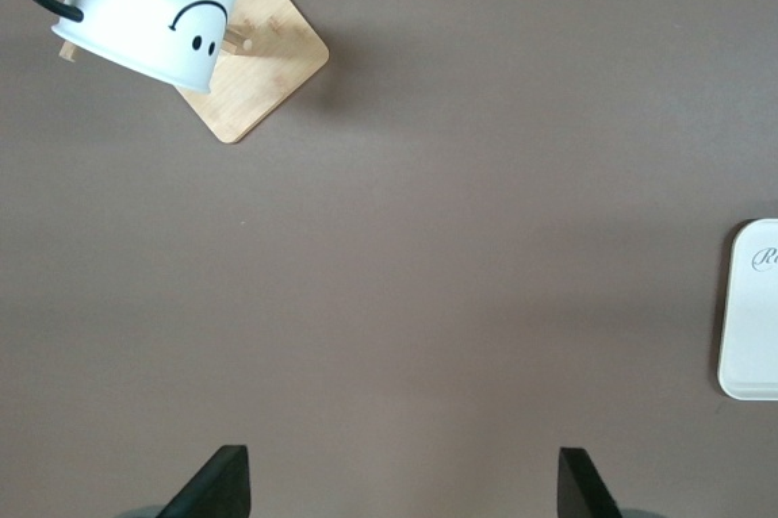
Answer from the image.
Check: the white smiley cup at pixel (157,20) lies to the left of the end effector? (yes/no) yes
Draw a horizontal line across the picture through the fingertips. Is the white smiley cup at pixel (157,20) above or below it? In the picture, the white smiley cup at pixel (157,20) is above the fingertips.
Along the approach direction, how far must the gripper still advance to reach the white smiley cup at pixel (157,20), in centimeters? About 17 cm, forward only.
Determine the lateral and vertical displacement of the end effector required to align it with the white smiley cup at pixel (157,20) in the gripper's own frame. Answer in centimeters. The gripper should go 16 cm to the left and 20 cm up.
